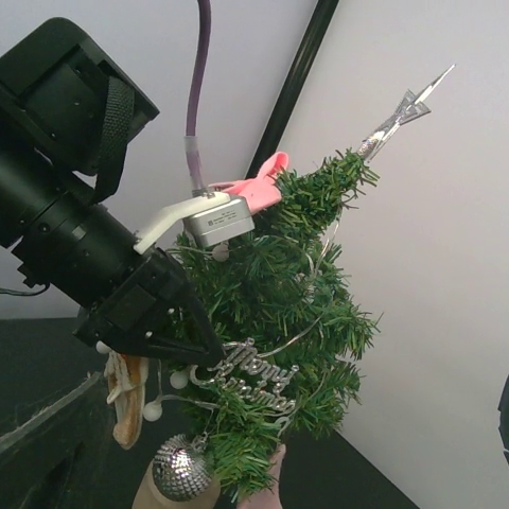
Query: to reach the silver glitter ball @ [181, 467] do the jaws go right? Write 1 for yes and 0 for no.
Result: 0
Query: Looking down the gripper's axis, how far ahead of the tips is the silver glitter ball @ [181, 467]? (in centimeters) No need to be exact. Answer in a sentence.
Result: Looking down the gripper's axis, the fingertips are behind the silver glitter ball @ [181, 467] by 13 cm.
